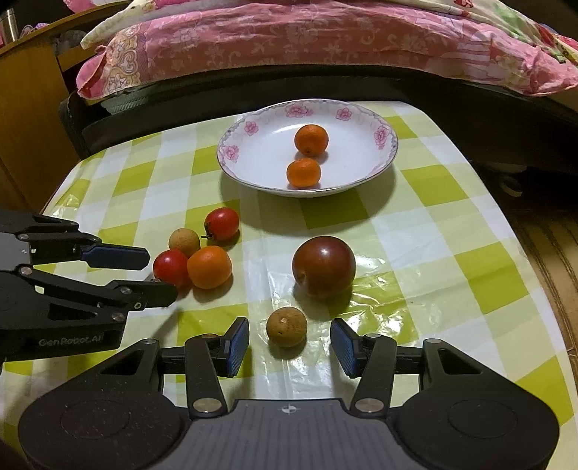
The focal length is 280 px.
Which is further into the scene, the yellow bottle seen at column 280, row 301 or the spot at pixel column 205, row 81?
I'd need a view that shows the yellow bottle, and this one doesn't.
Report the depth value at the dark plum seen at column 324, row 270. I need it in centimeters.
16.6 centimetres.
Locate a pink floral quilt and estimate the distance from the camera (centimeters).
column 307, row 35, 30.5 centimetres
Depth check: which is nearer the camera, the spot at pixel column 469, row 128 or the white floral plate seen at column 251, row 158?
The white floral plate seen at column 251, row 158.
Find the distance between the spot at pixel column 194, row 305 and the camera. I need it in centimeters.
19.4 centimetres.
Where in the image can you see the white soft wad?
I don't see a white soft wad.
